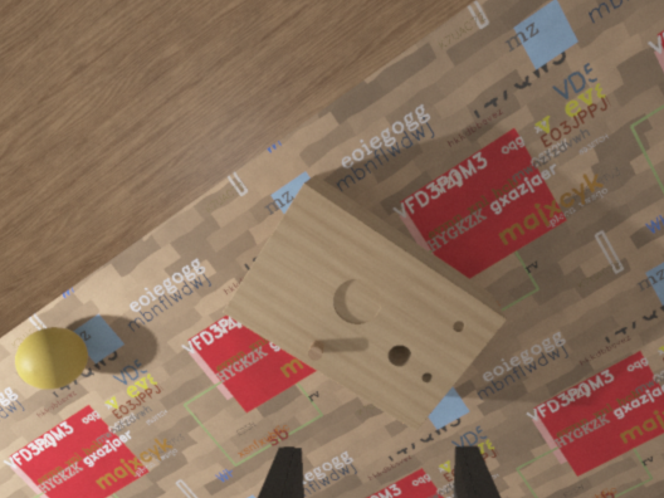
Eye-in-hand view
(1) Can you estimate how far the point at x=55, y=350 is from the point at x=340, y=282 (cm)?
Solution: 26.4
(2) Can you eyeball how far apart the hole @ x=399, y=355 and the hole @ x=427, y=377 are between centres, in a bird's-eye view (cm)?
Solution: 3.1
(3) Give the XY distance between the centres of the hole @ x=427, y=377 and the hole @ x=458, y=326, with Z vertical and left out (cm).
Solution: 5.2
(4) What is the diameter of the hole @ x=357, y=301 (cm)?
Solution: 3.9
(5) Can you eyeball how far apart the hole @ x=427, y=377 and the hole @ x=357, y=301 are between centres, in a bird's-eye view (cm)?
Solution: 8.8
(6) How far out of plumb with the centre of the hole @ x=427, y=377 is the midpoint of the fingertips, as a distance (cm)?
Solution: 9.8
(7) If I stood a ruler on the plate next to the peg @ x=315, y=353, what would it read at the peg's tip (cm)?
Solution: 1.4
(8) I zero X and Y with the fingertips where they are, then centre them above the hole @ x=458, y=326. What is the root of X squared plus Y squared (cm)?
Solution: 7.6
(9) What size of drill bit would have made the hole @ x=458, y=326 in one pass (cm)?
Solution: 1.0
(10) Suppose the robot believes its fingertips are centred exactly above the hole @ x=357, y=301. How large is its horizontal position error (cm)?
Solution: 3.2
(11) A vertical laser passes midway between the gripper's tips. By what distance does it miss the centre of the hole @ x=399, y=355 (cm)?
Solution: 7.3
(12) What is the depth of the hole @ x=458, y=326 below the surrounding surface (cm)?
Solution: 0.5
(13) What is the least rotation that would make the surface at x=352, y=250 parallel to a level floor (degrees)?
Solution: 0
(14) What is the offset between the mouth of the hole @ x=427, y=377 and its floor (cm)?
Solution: 1.0
